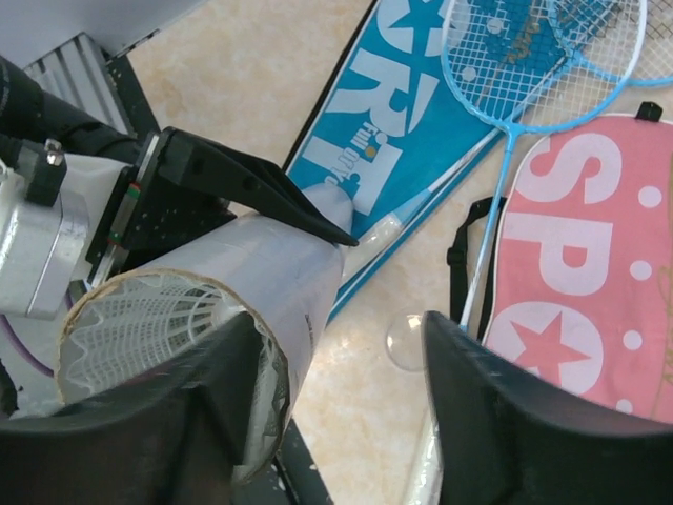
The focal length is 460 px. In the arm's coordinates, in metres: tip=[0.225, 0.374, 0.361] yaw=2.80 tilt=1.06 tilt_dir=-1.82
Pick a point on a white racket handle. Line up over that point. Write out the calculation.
White racket handle: pixel (380, 236)
Going straight down, the gripper lands at: (397, 334)
Offset right in the image ≈ -0.016 m
Offset up in the image ≈ 0.102 m
Image right, in the arm's axes = (cos(yaw), sin(yaw)) = (cos(2.80), sin(2.80)) = (-0.942, 0.335)
Image up, in the arm's axes = (-sin(yaw), cos(yaw)) = (-0.335, -0.942)
Move = offset right * image right + offset up * image up = -0.016 * (-0.942, 0.335) + 0.102 * (-0.335, -0.942) = (-0.019, -0.101) m
Goal = tip + move = (0.225, 0.374) + (-0.019, -0.101) = (0.206, 0.273) m
Distance to move = sqrt((-0.019)^2 + (-0.101)^2) = 0.103 m
Lined up before the move (within 0.02 m)? 0.103 >= 0.02, so no
